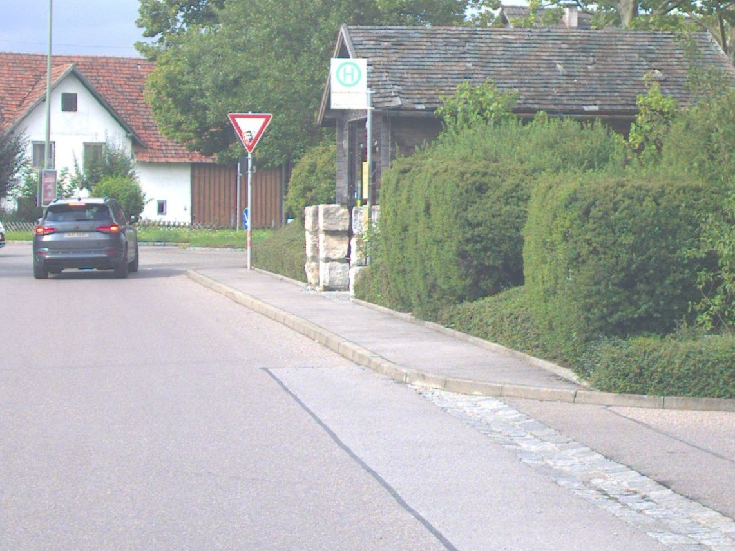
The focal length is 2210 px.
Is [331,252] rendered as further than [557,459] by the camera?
Yes

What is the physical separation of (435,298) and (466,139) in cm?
214

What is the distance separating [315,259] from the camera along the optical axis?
36.3 meters

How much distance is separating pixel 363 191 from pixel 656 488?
22.3m

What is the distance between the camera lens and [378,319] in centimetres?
2528

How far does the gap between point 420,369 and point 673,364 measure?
10.7 ft

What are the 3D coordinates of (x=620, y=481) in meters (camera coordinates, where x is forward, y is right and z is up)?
(12.31, 1.41, -1.14)

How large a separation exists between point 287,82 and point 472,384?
25.2 meters

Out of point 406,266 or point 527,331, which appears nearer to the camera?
point 527,331

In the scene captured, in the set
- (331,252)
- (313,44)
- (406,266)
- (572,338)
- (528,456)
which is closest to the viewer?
(528,456)

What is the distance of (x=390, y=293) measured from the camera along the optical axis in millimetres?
28149

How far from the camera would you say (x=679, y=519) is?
1086cm

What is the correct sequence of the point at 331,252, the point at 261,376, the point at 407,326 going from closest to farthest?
the point at 261,376, the point at 407,326, the point at 331,252

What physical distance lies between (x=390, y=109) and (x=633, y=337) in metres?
12.5

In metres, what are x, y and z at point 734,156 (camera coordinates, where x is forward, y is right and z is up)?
(17.52, 2.92, 0.94)

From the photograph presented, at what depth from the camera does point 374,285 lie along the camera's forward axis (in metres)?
29.3

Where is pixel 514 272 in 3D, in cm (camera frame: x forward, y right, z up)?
(2185, 146, 3)

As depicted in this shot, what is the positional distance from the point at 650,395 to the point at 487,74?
14.7m

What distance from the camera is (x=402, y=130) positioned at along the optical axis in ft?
96.8

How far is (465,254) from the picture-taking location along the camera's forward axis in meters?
22.3

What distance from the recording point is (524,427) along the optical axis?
15089 mm

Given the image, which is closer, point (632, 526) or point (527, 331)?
point (632, 526)

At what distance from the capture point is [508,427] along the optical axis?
49.4 ft
